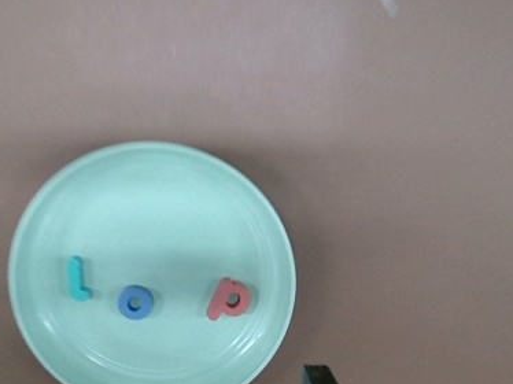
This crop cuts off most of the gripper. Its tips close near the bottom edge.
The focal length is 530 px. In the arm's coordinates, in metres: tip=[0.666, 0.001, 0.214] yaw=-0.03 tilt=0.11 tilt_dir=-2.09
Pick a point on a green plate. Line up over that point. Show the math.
Green plate: pixel (158, 217)
Spot straight below the gripper: (181, 205)
Gap right in the picture ~ -0.017 m
Gap up in the picture ~ -0.009 m
Picture right, in the arm's axes = (cos(yaw), sin(yaw)) = (cos(-0.03), sin(-0.03)) = (1.000, -0.030)
Picture up, in the arm's axes = (-sin(yaw), cos(yaw)) = (0.030, 1.000)
Move = gap right * picture right + gap up * picture up = -0.017 * (1.000, -0.030) + (-0.009) * (0.030, 1.000) = (-0.017, -0.008) m
Goal = tip + move = (0.666, 0.001) + (-0.017, -0.008) = (0.649, -0.007) m
Distance to move = sqrt((-0.017)**2 + (-0.008)**2) = 0.019 m
Lined up before the move (within 0.02 m)? 0.019 < 0.02, so yes
